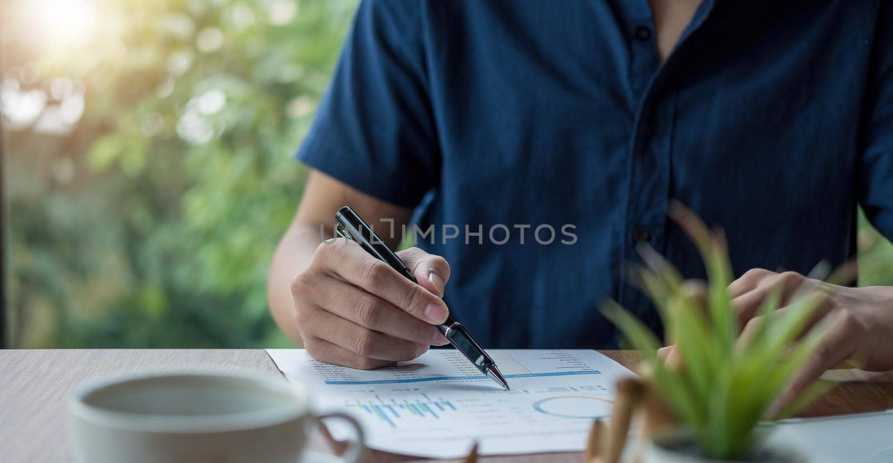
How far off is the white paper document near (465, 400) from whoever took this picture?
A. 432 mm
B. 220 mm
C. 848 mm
C
